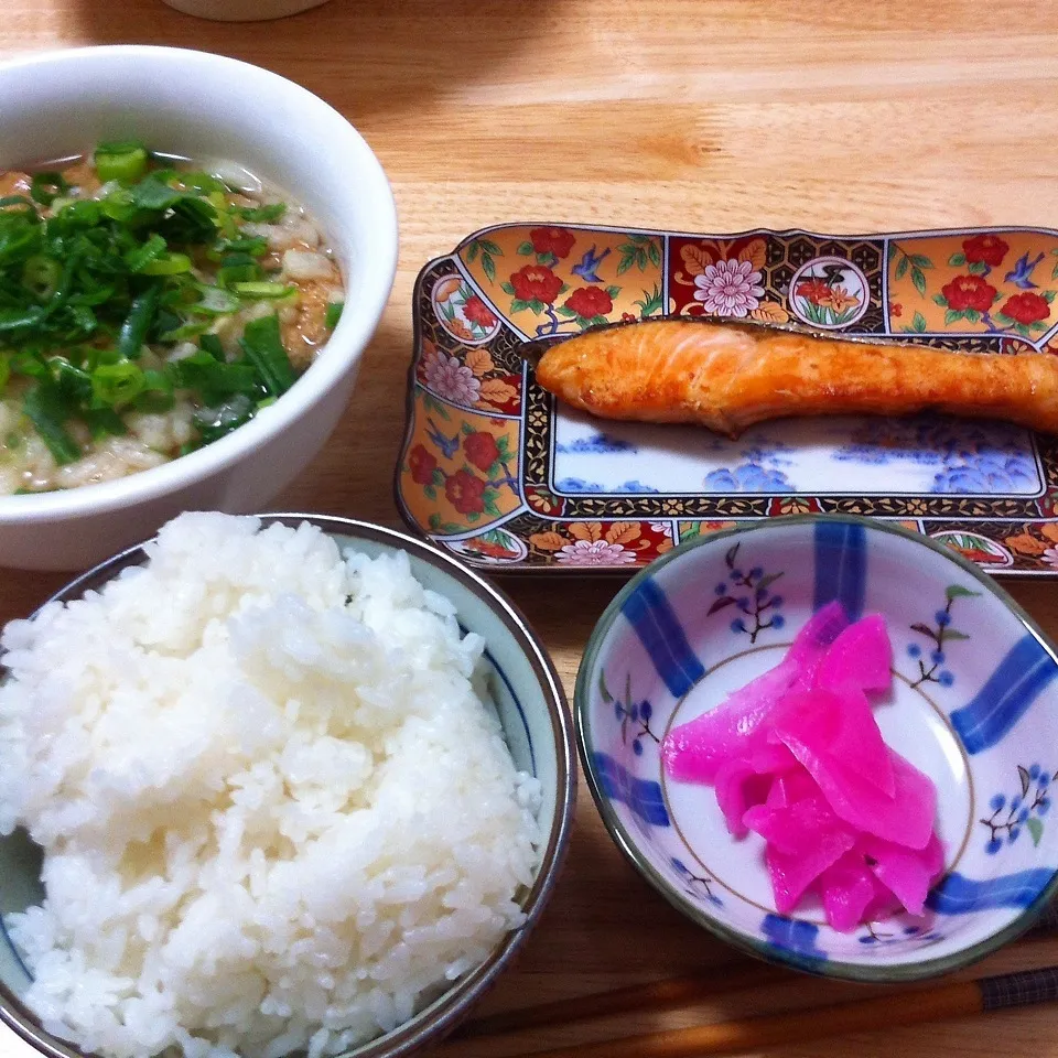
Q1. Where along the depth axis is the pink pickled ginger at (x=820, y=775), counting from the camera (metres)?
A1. Roughly 0.316 metres.

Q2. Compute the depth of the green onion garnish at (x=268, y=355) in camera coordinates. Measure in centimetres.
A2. It's roughly 34.5 centimetres from the lens.

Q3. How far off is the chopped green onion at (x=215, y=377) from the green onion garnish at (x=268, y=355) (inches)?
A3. Straight line: 0.5 inches.

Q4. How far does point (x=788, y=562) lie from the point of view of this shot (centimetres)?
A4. About 35.2 centimetres from the camera.

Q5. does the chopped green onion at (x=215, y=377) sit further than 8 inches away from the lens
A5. Yep.

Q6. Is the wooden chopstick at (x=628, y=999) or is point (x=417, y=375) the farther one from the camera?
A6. Point (x=417, y=375) lies farther out.

